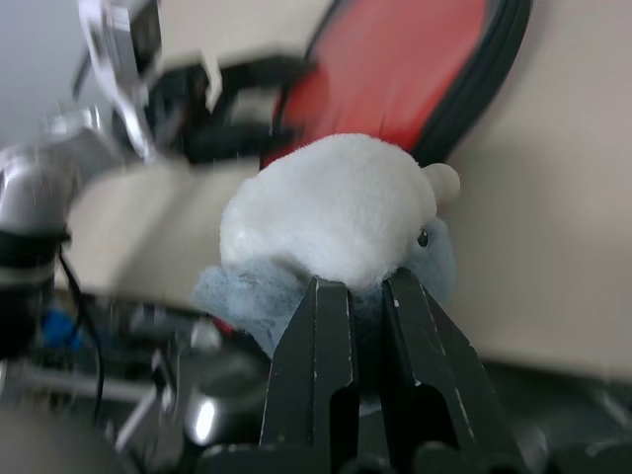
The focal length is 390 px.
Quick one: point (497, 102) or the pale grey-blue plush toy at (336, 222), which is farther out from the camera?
point (497, 102)
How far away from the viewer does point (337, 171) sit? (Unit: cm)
9.7
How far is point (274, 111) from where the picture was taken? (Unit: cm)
28.5
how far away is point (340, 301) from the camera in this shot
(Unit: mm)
77
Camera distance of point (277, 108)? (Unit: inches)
11.2
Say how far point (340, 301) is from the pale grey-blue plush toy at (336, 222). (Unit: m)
0.020
